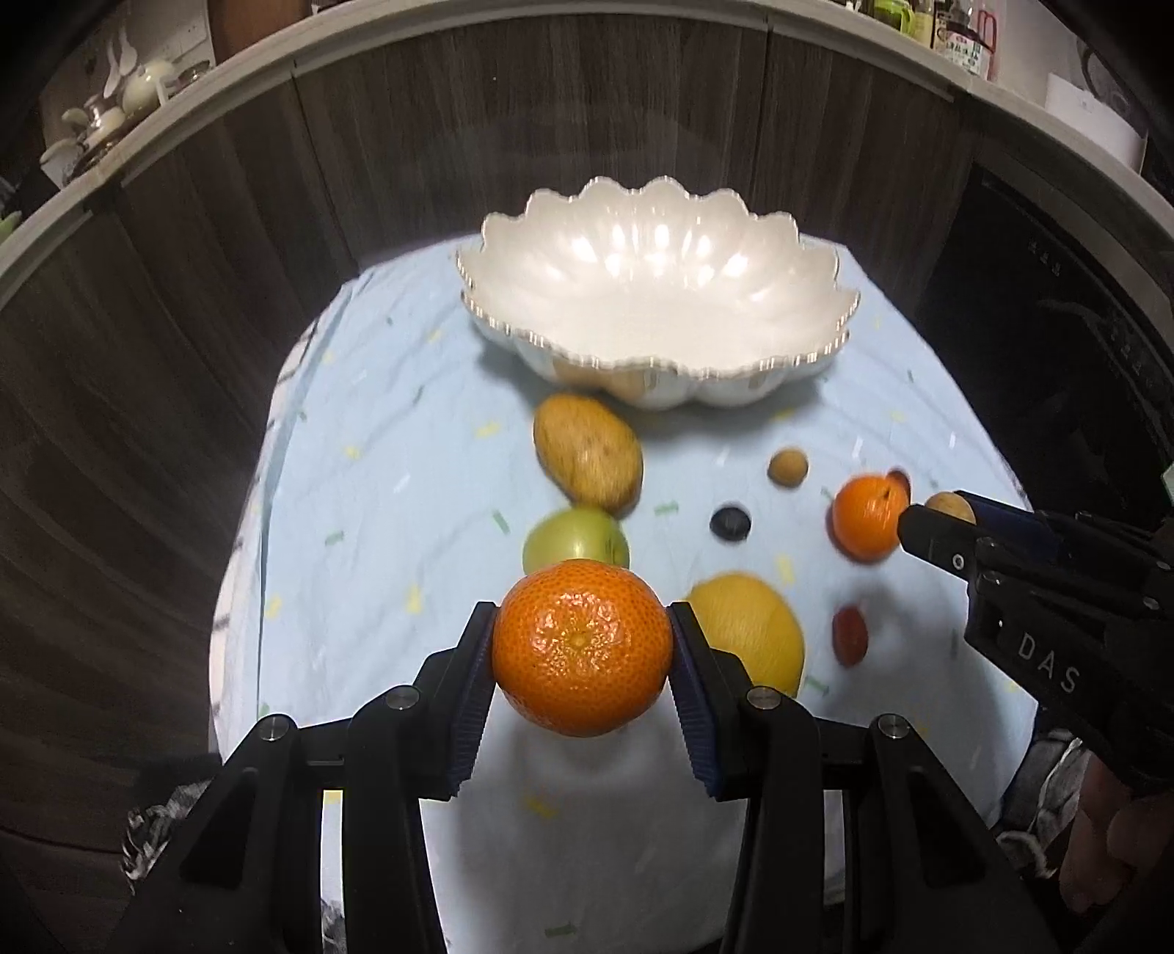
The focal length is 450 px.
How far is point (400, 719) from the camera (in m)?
0.065
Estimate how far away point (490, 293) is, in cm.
28.6
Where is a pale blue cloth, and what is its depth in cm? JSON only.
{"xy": [405, 488], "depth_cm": 24.8}
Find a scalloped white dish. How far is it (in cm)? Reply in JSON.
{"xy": [658, 296], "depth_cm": 33.6}
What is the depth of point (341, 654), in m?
0.195
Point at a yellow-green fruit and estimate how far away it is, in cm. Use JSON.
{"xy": [743, 617], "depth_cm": 15.6}
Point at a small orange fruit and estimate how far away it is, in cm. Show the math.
Pixel: (580, 630)
Opposite edges: (495, 620), (666, 674)
Size in pixels = √((666 - 495)² + (674 - 620)²) = 179 px
Physical size ≈ 4.0 cm
Distance = focal length × physical size / size in pixels = 450 × 4.0 / 179 = 10.1 cm
